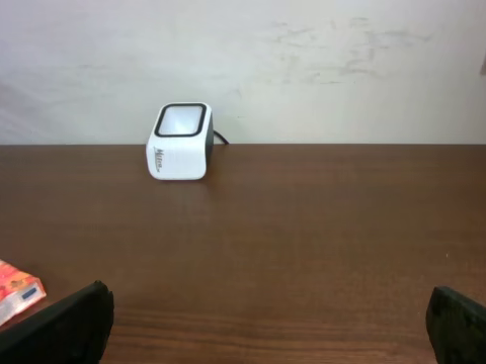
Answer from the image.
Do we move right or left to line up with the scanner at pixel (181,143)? left
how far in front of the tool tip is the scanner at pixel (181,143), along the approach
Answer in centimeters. 39.3
